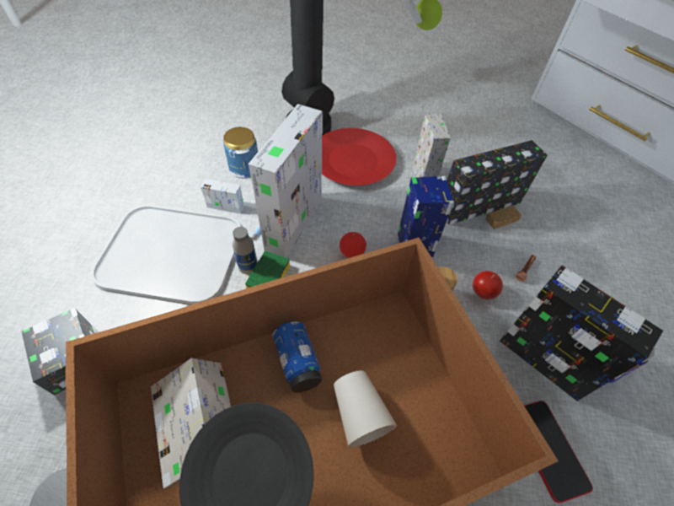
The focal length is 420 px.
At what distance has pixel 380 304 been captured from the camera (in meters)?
0.88

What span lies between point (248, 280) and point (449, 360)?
428 mm

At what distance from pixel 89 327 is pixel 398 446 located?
61.9 centimetres

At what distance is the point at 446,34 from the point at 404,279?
3.811 ft

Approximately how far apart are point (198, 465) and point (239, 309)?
0.24 metres

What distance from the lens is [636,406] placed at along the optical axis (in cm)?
77.2

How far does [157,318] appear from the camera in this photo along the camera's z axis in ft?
2.16

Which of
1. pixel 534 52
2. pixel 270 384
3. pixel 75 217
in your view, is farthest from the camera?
pixel 534 52

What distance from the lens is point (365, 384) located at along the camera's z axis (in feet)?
2.31

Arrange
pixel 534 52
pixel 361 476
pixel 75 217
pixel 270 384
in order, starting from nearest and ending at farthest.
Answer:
1. pixel 361 476
2. pixel 270 384
3. pixel 75 217
4. pixel 534 52

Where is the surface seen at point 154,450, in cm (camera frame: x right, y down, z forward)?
(-30.4, 33.0, 69.9)

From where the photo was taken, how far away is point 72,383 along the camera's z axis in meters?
0.59

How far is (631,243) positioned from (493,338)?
0.47 metres

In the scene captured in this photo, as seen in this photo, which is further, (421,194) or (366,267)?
(421,194)

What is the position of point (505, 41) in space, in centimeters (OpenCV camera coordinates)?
(62.8, -78.4, 155.6)

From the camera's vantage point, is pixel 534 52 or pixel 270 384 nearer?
pixel 270 384

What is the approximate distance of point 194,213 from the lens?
99.9 centimetres

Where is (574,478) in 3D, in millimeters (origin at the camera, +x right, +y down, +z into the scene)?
(391, 372, 691)

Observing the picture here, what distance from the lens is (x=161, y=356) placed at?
745 millimetres

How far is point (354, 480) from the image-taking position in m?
0.68

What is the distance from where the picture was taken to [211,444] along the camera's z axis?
0.60 metres

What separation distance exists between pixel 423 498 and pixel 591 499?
275mm
